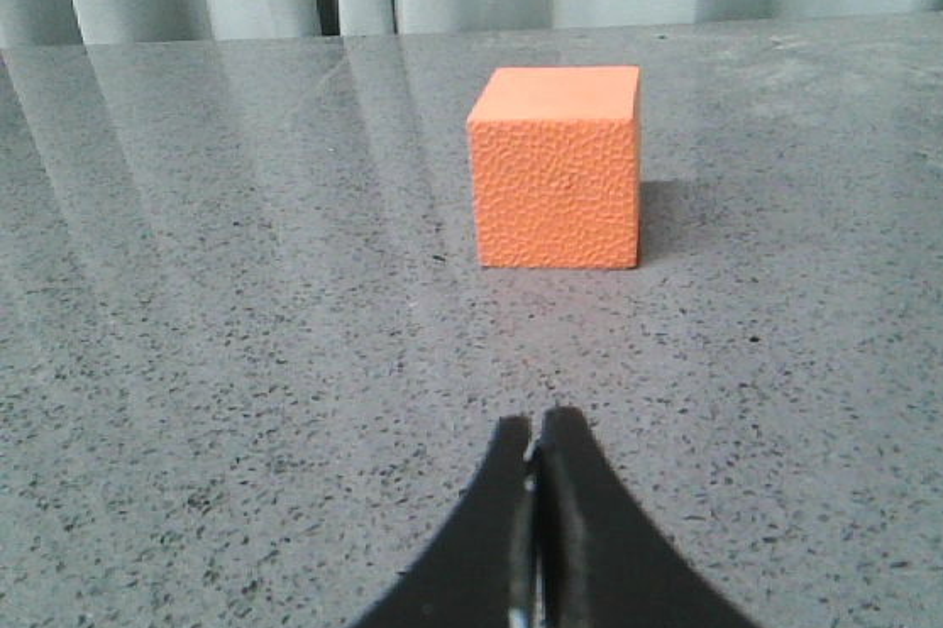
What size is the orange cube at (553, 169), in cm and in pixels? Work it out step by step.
Physical span ≈ 8.0 cm
Edge pixels: (553, 68), (553, 266)
Span in pixels = 266 − 68 = 198 px
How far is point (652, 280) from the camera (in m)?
0.304
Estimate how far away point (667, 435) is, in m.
0.230
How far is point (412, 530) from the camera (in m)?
0.206
